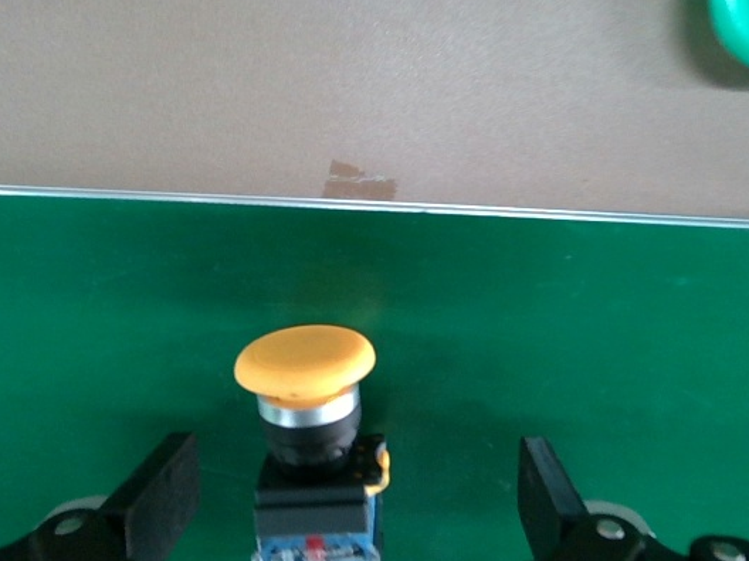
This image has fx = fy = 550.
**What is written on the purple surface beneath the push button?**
The surface is green, with no visible writing.

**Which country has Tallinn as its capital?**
Estonia

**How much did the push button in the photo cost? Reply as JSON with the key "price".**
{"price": "can't tell from the photo"}

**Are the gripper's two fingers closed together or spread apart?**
The gripper's two fingers are spread apart.

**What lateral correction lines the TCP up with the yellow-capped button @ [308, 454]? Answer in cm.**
1.3 centimeters to the left

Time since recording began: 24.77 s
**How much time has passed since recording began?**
24.77 s

